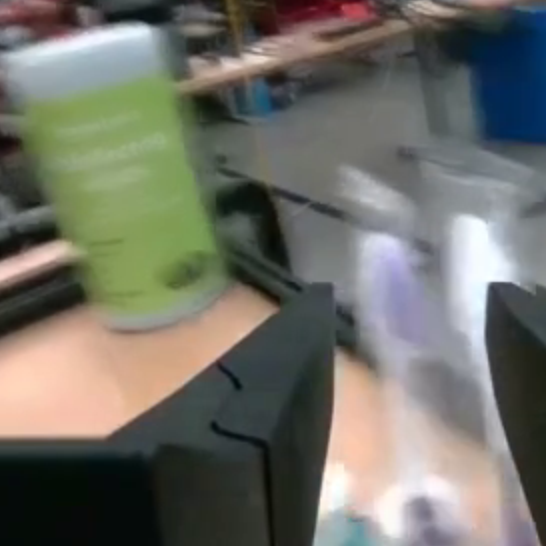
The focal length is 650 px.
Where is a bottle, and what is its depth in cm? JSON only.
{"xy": [89, 83], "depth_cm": 42.0}
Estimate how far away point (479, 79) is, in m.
3.341
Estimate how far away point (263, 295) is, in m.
0.501
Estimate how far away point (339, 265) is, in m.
2.425
